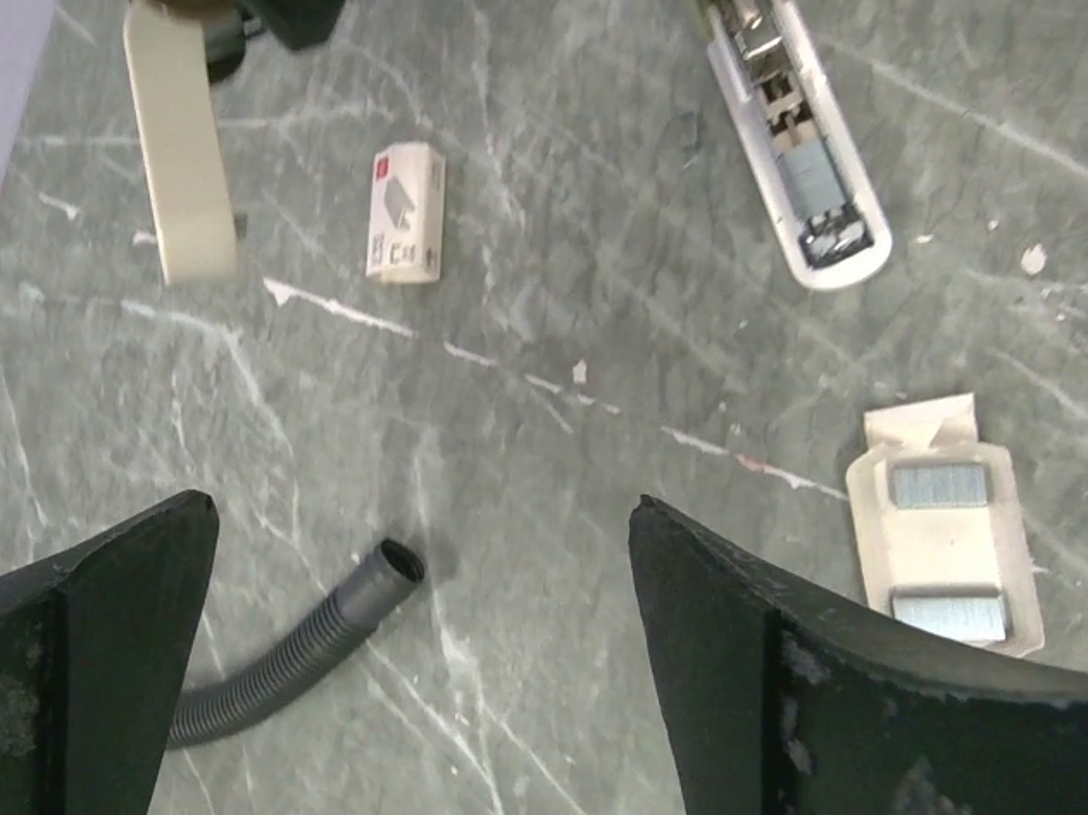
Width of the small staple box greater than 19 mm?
yes
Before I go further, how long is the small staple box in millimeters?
59 mm
